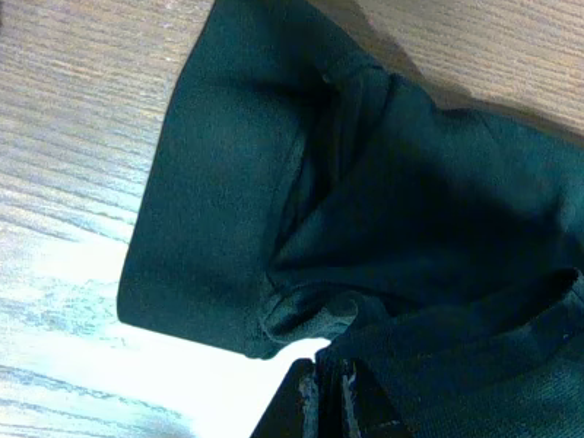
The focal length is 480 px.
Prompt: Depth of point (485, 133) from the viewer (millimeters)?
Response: about 223 mm

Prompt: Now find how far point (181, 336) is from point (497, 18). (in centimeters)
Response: about 22.1 cm

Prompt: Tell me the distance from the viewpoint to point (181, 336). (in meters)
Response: about 0.238 m

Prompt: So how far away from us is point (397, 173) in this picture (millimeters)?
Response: about 222 mm

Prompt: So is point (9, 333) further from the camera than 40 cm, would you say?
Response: nope

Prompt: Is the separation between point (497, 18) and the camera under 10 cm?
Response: nope

